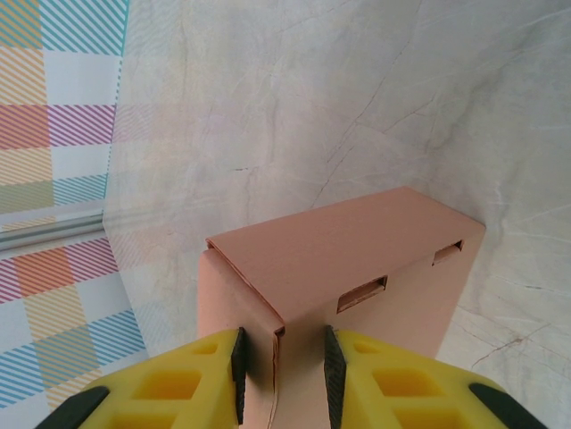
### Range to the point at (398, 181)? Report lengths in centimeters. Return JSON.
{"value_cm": 16.4}

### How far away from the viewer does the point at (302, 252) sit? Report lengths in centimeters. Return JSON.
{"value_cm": 10.1}

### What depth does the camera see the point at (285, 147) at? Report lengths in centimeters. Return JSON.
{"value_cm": 22.2}

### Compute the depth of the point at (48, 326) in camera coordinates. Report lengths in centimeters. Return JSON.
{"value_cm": 64.7}

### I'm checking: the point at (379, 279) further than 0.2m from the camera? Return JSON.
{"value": false}

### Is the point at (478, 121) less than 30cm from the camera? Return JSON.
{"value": true}

